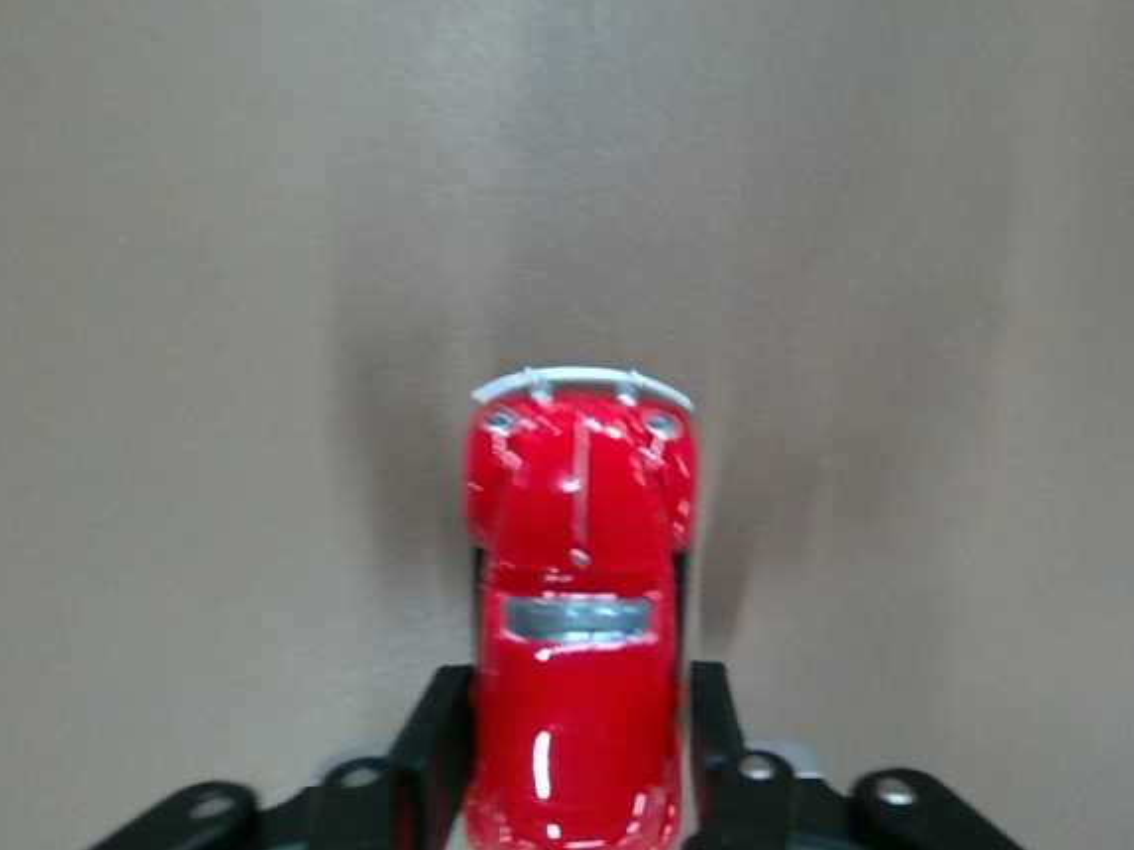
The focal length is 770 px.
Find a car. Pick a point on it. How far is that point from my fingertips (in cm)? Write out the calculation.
Where the fingertips would meet: at (584, 705), depth ≈ 16.4 cm
Car: at (579, 484), depth ≈ 13.1 cm
Forward = object depth − fingertip depth = 13.1 − 16.4 = -3.3 cm
Right of the fingertips ≈ 0.1 cm
Down from the fingertips ≈ -5.0 cm
Total distance = √(forward² + right² + down²) = √((-3.3)² + 0.1² + (-5.0)²) = 6.0 cm
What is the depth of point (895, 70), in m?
0.156
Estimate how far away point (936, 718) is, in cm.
17.5
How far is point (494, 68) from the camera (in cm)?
15.2
